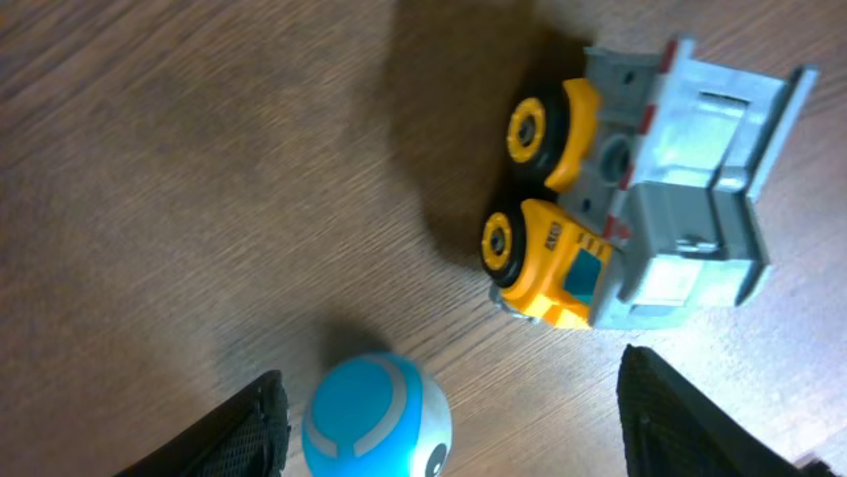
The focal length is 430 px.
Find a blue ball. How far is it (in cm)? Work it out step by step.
Position in the image: (377, 425)
Endpoints: (305, 414), (449, 414)
Apparent size = 449 − 305 = 144 px
Real size ≈ 5.4 cm
Depth = focal length × real size ÷ apparent size = 430 × 5.4 ÷ 144 = 16.1 cm
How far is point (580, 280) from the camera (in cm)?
13.8
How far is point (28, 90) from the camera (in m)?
0.13
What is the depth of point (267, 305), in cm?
17.3
